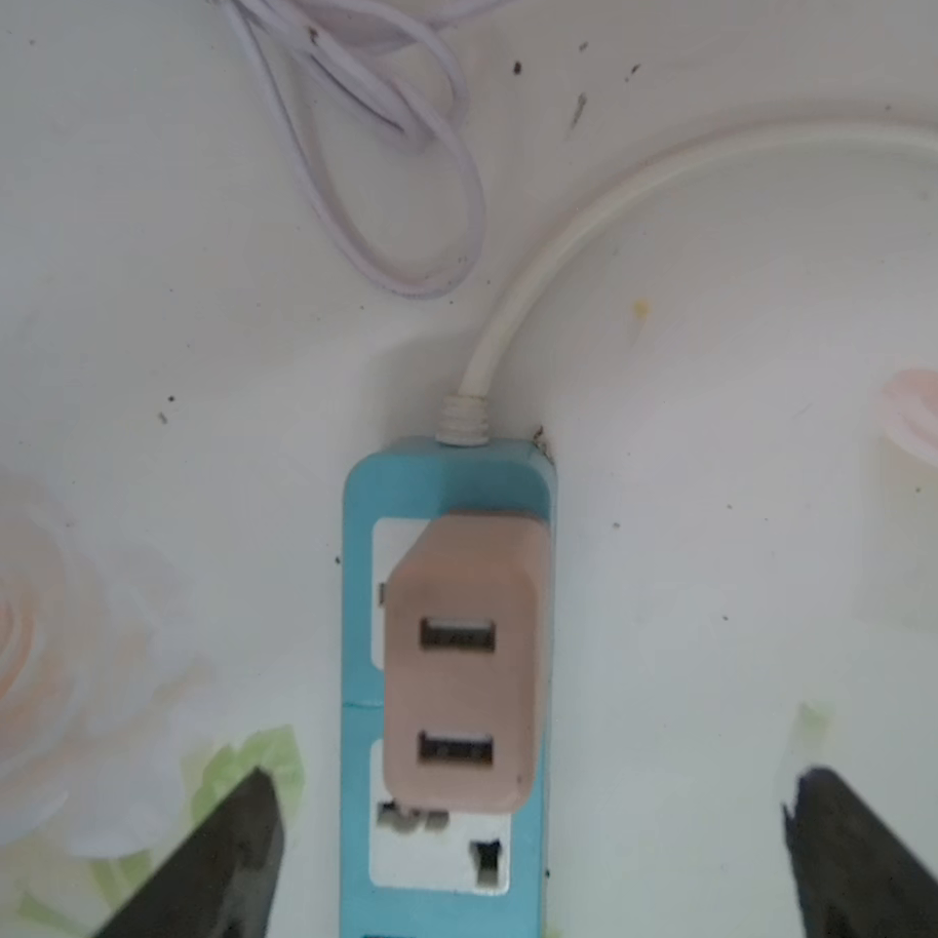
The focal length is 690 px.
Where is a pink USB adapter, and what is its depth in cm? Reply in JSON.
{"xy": [465, 667], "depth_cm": 11.7}
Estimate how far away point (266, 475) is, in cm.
19.6
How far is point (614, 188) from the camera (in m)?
0.183
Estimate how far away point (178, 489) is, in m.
0.198
